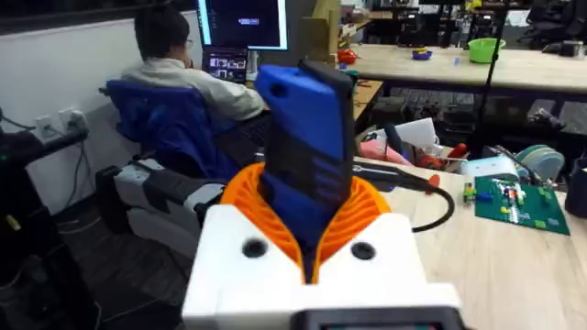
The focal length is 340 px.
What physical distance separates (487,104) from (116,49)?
258.9 cm

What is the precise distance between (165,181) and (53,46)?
1987 mm

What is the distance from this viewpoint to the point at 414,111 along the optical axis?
2806 millimetres

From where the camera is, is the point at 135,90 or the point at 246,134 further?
the point at 135,90

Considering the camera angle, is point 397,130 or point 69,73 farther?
point 69,73

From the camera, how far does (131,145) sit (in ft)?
8.020

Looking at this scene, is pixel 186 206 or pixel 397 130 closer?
pixel 186 206

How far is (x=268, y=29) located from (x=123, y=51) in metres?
1.095

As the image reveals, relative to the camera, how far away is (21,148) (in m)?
1.010

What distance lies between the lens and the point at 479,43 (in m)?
2.259

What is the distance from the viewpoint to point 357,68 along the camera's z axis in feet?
7.248

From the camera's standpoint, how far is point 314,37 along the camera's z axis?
7.473ft

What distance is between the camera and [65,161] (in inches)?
81.02

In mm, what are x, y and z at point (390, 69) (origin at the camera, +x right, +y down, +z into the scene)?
(595, -585, 2155)

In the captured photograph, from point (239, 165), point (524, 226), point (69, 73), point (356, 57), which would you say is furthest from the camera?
point (356, 57)

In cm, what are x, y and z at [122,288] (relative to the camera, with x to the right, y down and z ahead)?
(-87.7, 64.4, 167.7)

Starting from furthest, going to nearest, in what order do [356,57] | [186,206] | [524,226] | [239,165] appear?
[356,57] > [239,165] > [524,226] > [186,206]

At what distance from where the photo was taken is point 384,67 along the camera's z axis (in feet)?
7.240

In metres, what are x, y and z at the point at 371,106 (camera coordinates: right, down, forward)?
(0.376, -0.270, 1.699)

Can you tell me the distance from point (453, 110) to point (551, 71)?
0.836m

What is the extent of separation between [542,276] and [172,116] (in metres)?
1.439

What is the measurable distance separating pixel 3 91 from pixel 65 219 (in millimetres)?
832

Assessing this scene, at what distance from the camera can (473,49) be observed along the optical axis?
2.174 m
